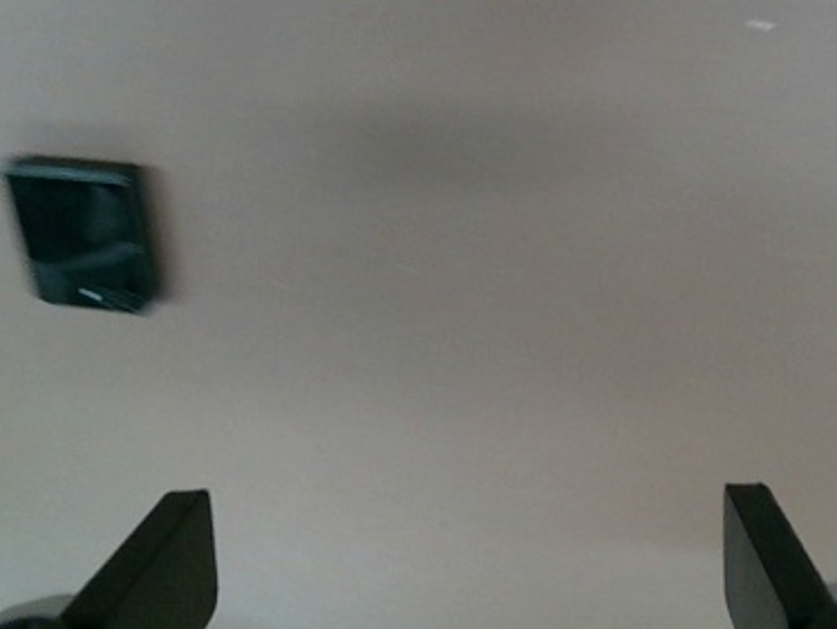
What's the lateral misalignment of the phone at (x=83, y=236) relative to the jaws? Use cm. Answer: left: 21.9 centimetres
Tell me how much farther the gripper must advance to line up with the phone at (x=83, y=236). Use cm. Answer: 29.2 centimetres
